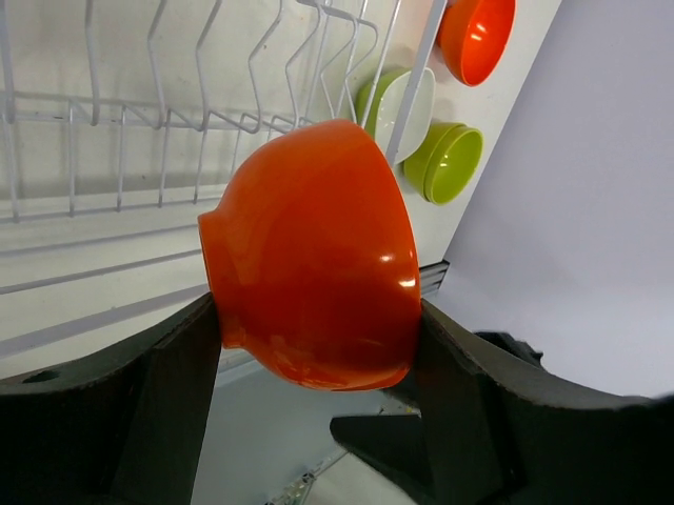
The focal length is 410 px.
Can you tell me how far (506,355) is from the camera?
0.304 feet

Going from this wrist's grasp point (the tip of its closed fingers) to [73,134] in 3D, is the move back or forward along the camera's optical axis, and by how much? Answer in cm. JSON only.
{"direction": "forward", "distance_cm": 10.5}

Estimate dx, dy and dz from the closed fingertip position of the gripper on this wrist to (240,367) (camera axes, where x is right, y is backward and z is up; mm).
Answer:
(-116, -379, -127)

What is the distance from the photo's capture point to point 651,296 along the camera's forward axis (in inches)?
27.65

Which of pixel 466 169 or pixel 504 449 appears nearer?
pixel 504 449

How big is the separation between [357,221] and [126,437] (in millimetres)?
79

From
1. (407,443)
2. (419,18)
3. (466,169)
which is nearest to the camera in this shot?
(407,443)

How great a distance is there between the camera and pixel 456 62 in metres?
0.475

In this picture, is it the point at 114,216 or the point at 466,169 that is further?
the point at 466,169

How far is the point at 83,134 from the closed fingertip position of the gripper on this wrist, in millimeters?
219

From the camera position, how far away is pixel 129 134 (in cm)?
28.7

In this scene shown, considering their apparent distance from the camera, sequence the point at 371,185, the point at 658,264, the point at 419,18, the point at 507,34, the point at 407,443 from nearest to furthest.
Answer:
the point at 371,185 < the point at 407,443 < the point at 419,18 < the point at 507,34 < the point at 658,264

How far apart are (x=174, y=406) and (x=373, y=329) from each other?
0.060m

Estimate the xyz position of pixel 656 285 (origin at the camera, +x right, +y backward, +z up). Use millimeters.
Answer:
(548, -696, -52)

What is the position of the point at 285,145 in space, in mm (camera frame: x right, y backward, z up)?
(-17, -143, 38)

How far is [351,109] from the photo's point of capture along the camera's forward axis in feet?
1.445

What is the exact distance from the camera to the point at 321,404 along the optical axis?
2.617ft

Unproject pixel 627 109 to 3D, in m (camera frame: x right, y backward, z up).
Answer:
(0.498, -0.696, 0.248)

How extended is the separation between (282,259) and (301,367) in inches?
1.50

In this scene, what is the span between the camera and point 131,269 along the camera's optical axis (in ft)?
1.122

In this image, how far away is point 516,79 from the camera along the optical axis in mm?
723

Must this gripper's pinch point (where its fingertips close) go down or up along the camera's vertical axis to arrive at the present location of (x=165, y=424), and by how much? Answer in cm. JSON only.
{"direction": "down", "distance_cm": 2.4}

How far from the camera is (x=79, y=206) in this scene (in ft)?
0.939

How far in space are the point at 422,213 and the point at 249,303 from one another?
61.0 cm

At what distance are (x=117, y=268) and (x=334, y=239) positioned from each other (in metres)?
0.270

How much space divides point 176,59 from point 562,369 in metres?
0.847

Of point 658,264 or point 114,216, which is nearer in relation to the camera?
point 114,216
